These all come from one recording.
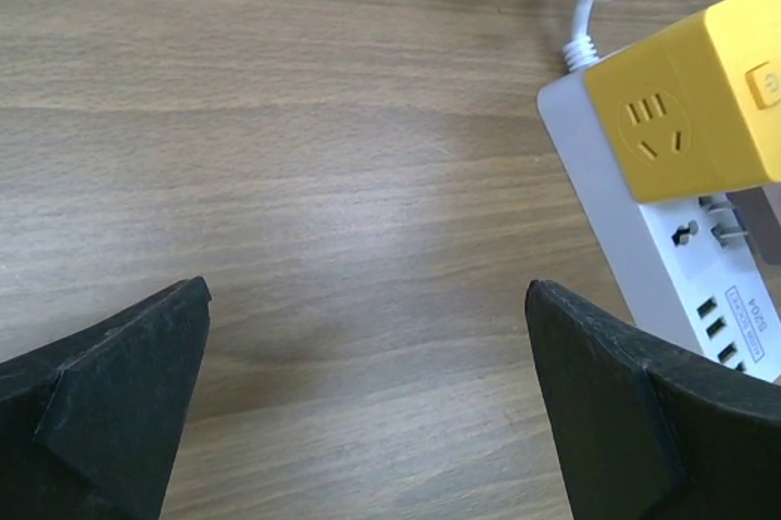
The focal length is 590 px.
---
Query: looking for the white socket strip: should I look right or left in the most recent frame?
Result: Right.
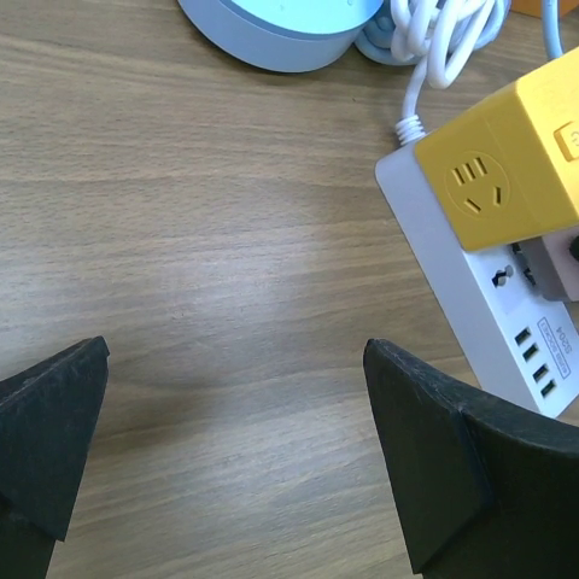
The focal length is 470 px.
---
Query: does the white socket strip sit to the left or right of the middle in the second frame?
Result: Right.
